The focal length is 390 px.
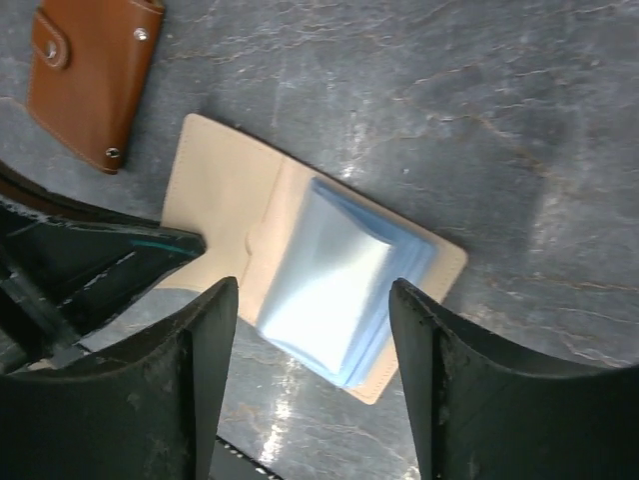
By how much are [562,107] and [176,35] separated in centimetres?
19.2

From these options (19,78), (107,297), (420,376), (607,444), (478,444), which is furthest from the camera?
(19,78)

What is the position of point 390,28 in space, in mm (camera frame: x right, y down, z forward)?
(31, -91, 166)

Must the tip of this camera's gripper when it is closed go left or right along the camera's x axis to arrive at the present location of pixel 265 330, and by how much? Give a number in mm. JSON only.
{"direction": "left", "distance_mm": 28}

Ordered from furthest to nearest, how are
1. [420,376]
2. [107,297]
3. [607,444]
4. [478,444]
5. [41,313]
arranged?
[107,297] > [41,313] > [420,376] > [478,444] > [607,444]

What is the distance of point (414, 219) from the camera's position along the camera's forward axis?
0.183 m

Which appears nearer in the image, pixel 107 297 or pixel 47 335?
pixel 47 335

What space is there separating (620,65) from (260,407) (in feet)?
0.840

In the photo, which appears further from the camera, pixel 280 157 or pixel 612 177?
pixel 280 157

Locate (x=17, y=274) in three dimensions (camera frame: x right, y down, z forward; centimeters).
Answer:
(-12.8, 1.4, 16.4)

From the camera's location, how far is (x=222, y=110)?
0.211 meters

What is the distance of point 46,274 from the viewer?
0.181 m

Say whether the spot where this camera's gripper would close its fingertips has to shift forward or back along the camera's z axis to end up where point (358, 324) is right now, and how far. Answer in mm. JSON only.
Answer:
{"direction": "forward", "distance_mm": 54}

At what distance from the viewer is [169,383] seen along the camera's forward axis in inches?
3.20

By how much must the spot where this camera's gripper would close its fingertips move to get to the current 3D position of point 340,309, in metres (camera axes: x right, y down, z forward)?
(0.014, 0.018, 0.056)

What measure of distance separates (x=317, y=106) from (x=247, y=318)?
0.424 ft

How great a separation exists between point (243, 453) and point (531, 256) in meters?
0.234

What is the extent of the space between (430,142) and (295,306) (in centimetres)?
11.0

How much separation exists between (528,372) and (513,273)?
121 mm

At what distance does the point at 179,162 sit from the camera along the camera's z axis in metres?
0.220

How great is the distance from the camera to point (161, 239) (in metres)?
0.212

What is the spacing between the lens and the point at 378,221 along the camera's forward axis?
18.8 cm

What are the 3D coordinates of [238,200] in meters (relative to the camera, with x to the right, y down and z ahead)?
(-0.044, -0.023, 0.216)

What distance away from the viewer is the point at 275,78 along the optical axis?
7.63 inches

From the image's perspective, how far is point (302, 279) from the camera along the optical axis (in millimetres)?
212

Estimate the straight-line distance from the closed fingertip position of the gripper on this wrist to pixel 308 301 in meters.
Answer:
0.065
